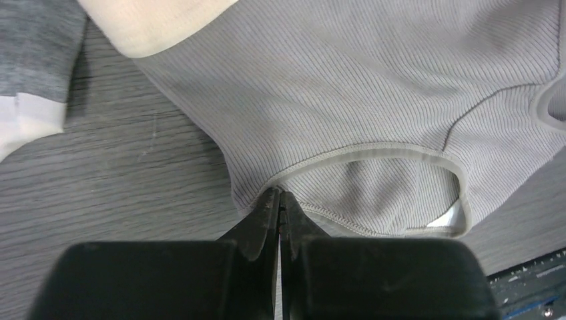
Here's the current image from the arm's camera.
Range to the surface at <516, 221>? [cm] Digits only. 23.3
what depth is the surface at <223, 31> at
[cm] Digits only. 11.3
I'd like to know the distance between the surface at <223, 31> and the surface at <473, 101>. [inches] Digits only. 5.5
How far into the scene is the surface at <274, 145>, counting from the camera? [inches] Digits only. 5.4
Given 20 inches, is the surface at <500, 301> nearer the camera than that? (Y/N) Y
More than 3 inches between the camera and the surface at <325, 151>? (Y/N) Y
